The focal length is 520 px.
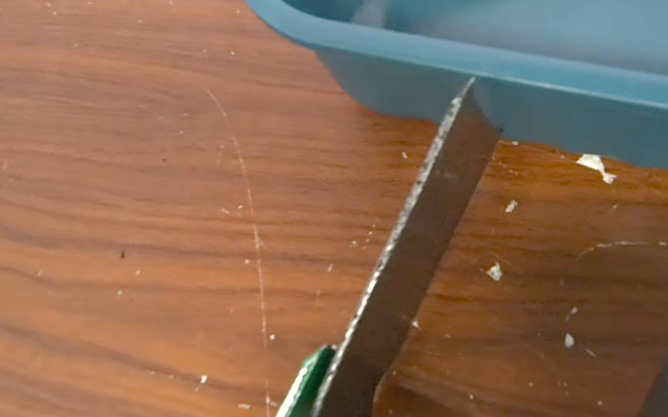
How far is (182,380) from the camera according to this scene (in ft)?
0.69

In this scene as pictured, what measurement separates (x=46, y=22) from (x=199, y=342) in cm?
20.6

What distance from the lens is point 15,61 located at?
313 mm

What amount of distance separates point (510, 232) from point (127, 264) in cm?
16.0

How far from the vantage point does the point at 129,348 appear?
223 mm

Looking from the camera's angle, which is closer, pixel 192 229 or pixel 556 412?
pixel 556 412

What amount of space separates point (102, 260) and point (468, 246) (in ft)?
0.52

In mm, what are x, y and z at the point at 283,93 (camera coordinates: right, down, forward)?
(-20, -48, 239)

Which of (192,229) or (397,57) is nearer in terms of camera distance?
(397,57)

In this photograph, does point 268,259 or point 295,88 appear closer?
point 268,259

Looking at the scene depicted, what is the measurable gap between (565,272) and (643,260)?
0.03 metres

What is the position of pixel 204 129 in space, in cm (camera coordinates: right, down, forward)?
(-5.6, -3.3, 24.8)

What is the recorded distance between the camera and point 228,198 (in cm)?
23.0

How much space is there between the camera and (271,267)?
0.692 feet

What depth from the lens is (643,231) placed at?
163 millimetres

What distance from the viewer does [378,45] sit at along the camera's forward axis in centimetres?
14.4

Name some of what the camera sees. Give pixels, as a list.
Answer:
- thin dark blade [409,256]

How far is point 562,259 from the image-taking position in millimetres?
170
